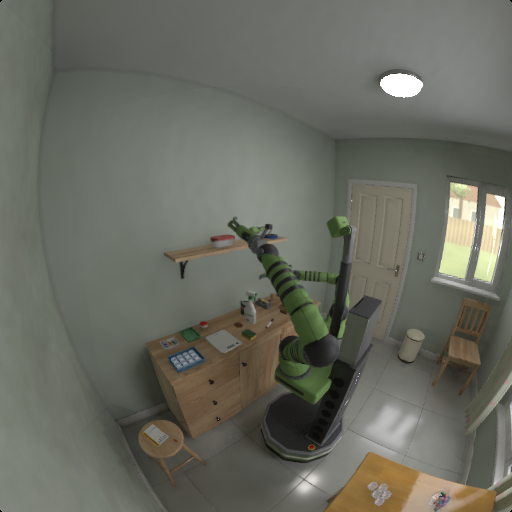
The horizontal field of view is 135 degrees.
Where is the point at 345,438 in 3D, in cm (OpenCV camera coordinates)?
(73.1, 149.1, 122.5)

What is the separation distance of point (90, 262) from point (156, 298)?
1.669ft

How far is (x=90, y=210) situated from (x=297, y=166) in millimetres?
1861

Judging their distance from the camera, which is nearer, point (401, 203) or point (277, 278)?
point (277, 278)

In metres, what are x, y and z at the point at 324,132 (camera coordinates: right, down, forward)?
(0.828, -1.494, 2.247)

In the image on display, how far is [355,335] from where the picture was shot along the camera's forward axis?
0.815 m

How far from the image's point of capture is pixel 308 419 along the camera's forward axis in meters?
1.254

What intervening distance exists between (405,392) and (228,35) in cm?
312.8

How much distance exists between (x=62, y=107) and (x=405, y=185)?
305.4 cm

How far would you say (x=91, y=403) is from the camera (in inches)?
31.39

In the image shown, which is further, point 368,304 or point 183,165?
point 183,165

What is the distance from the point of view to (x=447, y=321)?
1.779m

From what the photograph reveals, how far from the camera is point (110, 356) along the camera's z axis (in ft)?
3.739

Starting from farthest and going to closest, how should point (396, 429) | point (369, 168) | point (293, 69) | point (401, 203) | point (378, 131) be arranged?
point (369, 168) → point (401, 203) → point (378, 131) → point (396, 429) → point (293, 69)

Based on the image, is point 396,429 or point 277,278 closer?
point 277,278

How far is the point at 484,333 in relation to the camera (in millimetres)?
1388

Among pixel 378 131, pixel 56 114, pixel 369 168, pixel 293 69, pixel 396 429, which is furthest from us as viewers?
pixel 369 168

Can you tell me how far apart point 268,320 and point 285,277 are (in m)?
1.139

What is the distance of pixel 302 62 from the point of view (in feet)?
2.912

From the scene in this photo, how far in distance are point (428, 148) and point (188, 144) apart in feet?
7.973

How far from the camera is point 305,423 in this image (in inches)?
48.06

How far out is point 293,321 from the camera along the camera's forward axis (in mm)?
582

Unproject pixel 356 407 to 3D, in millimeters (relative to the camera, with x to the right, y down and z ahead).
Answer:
(935, 1410, 1527)
